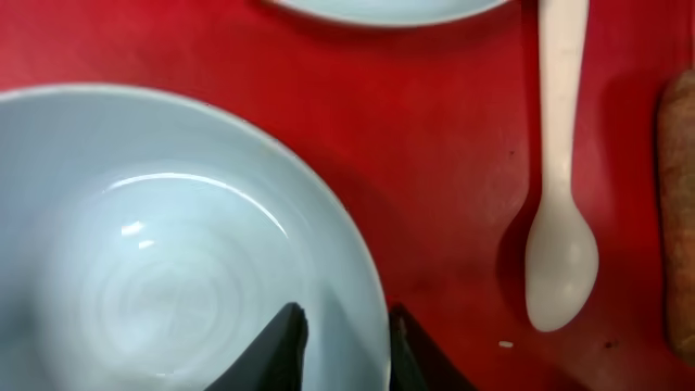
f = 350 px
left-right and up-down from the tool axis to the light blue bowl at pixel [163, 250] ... left 0.06 m, up 0.01 m
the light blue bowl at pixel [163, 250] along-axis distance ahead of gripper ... 0.02 m
